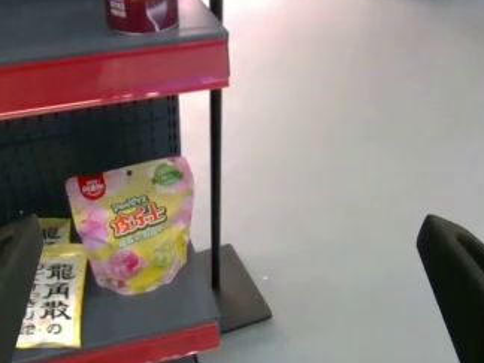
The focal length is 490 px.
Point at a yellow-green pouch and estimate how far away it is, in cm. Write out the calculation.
Position in the image: (136, 227)
Edge pixels: (80, 241), (191, 216)
Size in the image = sqrt((191 - 80)^2 + (241 - 216)^2) = 114 px
True size ≈ 16.1 cm
Distance = focal length * true size / size in the image = 490 * 16.1 / 114 = 69.2 cm
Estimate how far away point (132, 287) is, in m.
0.751
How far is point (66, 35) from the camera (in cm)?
42.7
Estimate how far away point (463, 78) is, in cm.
228.5
